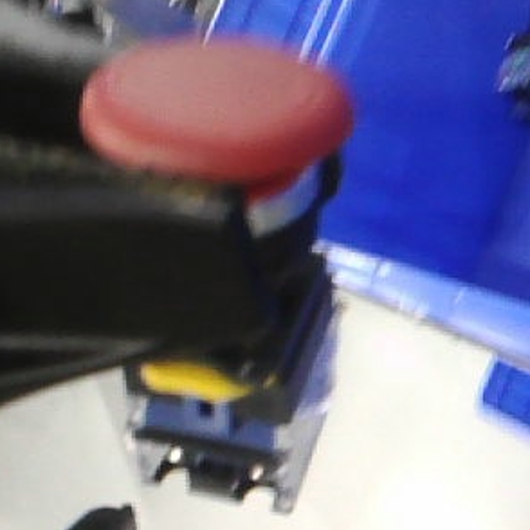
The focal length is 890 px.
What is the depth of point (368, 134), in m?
0.573
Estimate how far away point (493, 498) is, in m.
1.658
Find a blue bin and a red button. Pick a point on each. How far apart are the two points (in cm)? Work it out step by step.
Blue bin: pixel (527, 240), depth ≈ 57.0 cm
Red button: pixel (226, 109), depth ≈ 12.5 cm
Gap in the image plane ≈ 13.2 cm
Depth gap = 57.0 - 12.5 = 44.5 cm
Total distance = √(gap in the image plane² + depth gap²) = √(13.2² + 44.5²) = 46.4 cm
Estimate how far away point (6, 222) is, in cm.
11.9
